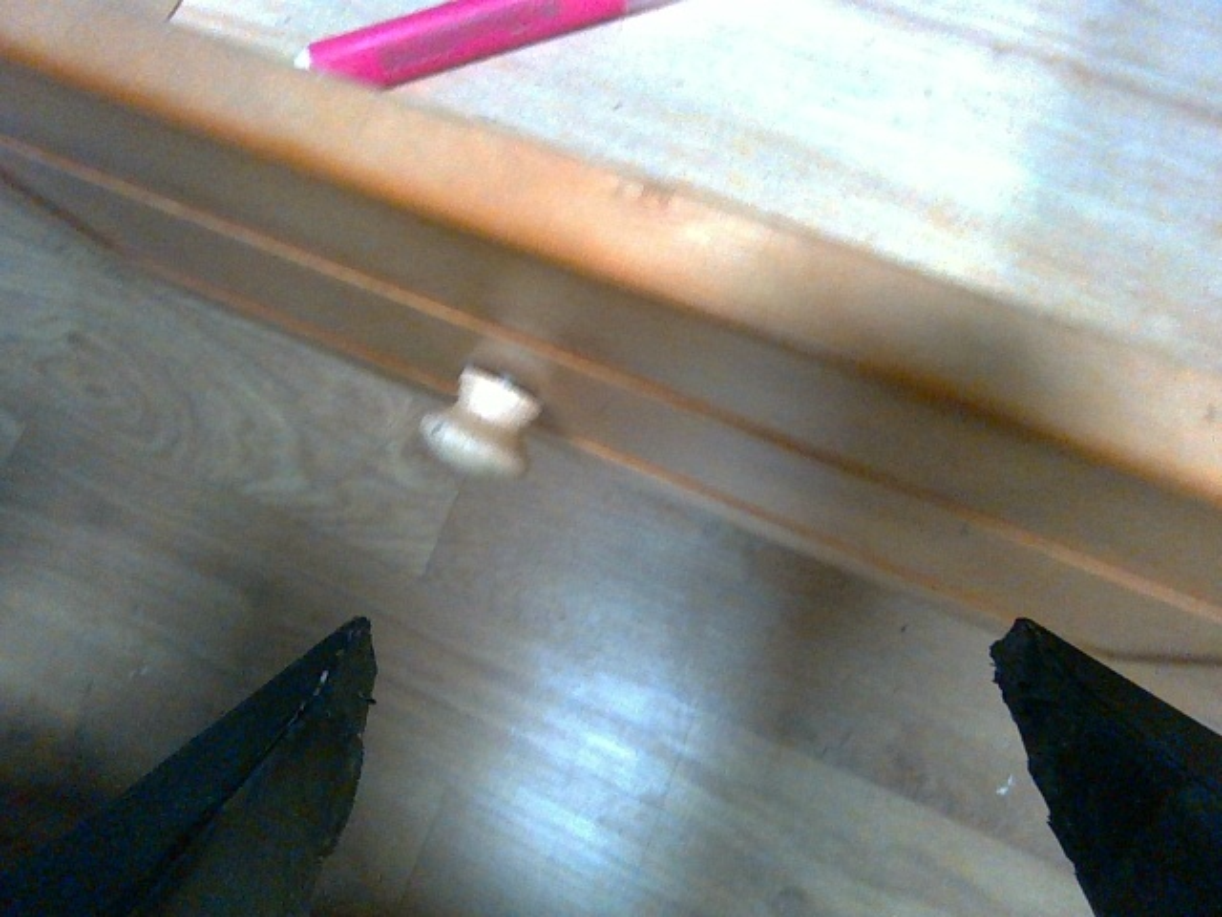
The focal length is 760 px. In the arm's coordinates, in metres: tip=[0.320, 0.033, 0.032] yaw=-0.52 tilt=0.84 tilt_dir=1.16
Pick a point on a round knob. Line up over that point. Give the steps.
Round knob: at (480, 423)
Spot straight below the gripper: (693, 693)
Offset right in the picture ≈ -0.041 m
Offset up in the picture ≈ 0.048 m
Picture right, in the arm's axes = (cos(yaw), sin(yaw)) = (cos(-0.52), sin(-0.52)) = (0.868, -0.497)
Picture up, in the arm's axes = (-sin(yaw), cos(yaw)) = (0.497, 0.868)
Move = offset right * picture right + offset up * picture up = -0.041 * (0.868, -0.497) + 0.048 * (0.497, 0.868) = (-0.012, 0.062) m
Target = tip + move = (0.320, 0.033) + (-0.012, 0.062) = (0.308, 0.095) m
Length of the move = sqrt((-0.012)^2 + 0.062^2) = 0.063 m
Lined up before moving (within 0.02 m)? 0.063 >= 0.02, so no
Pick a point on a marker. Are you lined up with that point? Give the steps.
Marker: at (468, 33)
Spot straight below the gripper: (693, 693)
Offset right in the picture ≈ -0.060 m
Offset up in the picture ≈ 0.174 m
Picture right, in the arm's axes = (cos(yaw), sin(yaw)) = (cos(-0.52), sin(-0.52)) = (0.868, -0.497)
Picture up, in the arm's axes = (-sin(yaw), cos(yaw)) = (0.497, 0.868)
Move = offset right * picture right + offset up * picture up = -0.060 * (0.868, -0.497) + 0.174 * (0.497, 0.868) = (0.034, 0.181) m
Target = tip + move = (0.320, 0.033) + (0.034, 0.181) = (0.354, 0.214) m
Length of the move = sqrt(0.034^2 + 0.181^2) = 0.184 m
Lined up (within 0.02 m)? 0.184 >= 0.02, so no
